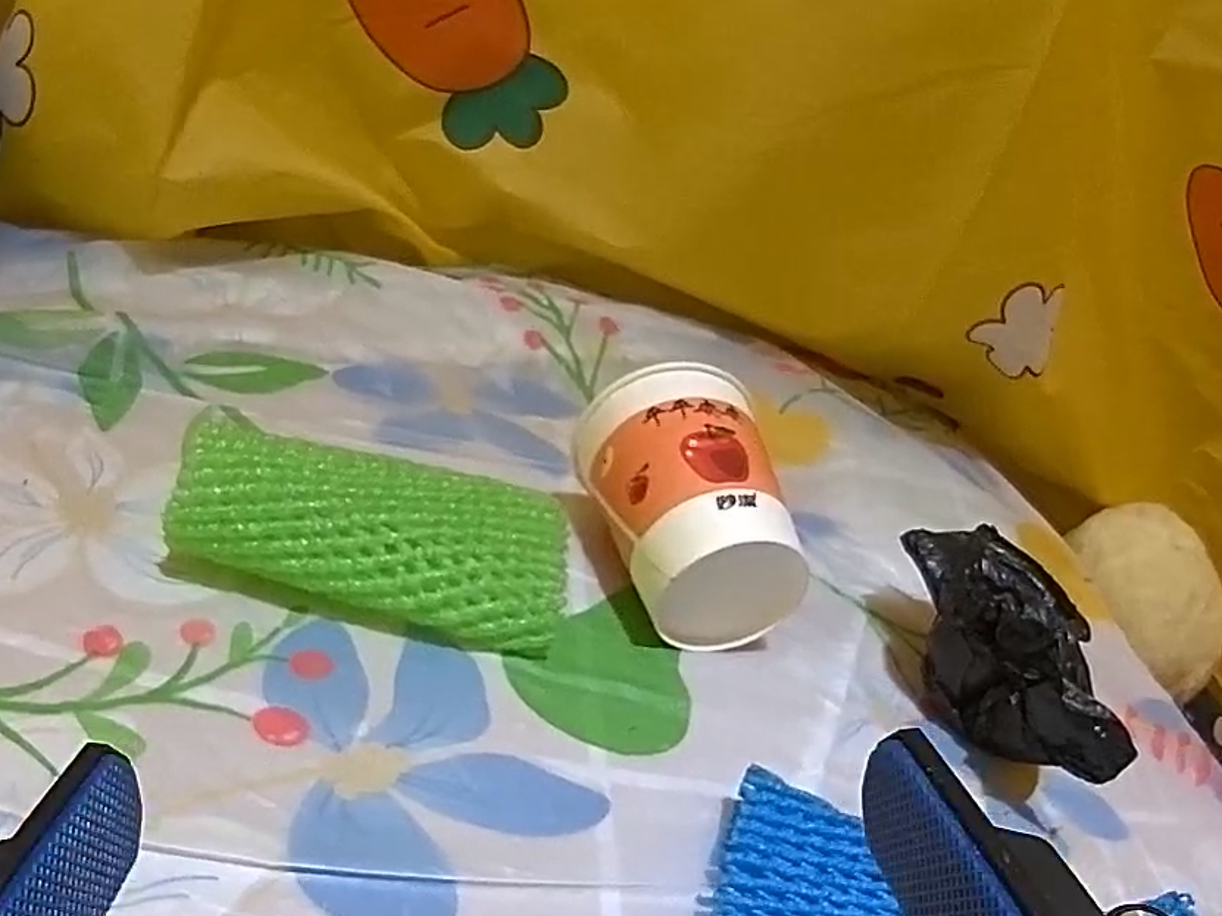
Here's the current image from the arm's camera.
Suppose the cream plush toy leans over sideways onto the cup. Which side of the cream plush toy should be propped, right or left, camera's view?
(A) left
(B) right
(A) left
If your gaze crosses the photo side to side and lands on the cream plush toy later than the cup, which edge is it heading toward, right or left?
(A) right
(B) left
(A) right
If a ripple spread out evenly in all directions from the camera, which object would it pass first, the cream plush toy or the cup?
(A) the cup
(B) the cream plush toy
(A) the cup
